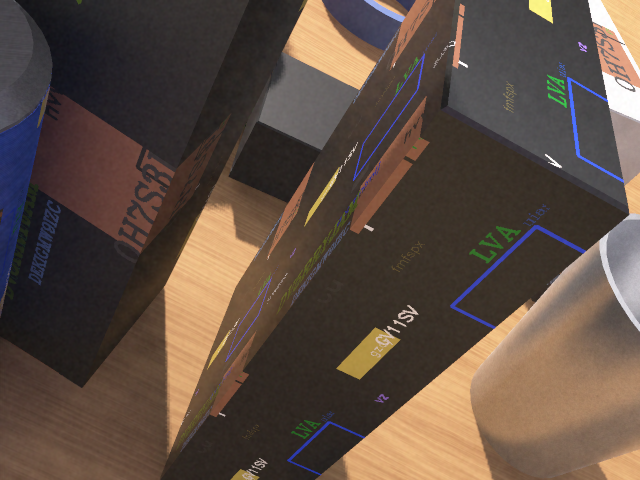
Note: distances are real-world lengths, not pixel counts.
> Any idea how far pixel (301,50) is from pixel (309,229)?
I get 27.3 centimetres.
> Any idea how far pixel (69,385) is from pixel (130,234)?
I get 8.4 centimetres.
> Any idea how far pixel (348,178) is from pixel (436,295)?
I get 3.6 centimetres.
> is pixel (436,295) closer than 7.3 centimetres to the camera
no
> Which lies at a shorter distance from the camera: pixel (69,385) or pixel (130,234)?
Pixel (130,234) is closer.
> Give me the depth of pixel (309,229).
That's 17.6 centimetres.
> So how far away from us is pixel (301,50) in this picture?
I'd estimate 42.4 centimetres.
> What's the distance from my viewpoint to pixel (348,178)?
Roughly 15.8 centimetres from the viewpoint.
